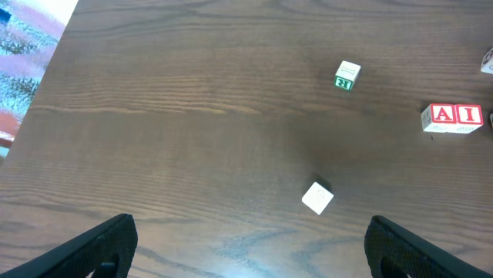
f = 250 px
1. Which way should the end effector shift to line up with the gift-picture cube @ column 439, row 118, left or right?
right
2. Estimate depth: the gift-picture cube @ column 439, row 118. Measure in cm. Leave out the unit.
33.6
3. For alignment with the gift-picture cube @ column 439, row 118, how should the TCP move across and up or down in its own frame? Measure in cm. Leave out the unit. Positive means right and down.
[25.9, 5.1]
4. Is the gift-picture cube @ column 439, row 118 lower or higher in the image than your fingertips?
higher
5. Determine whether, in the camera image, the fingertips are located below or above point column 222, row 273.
above
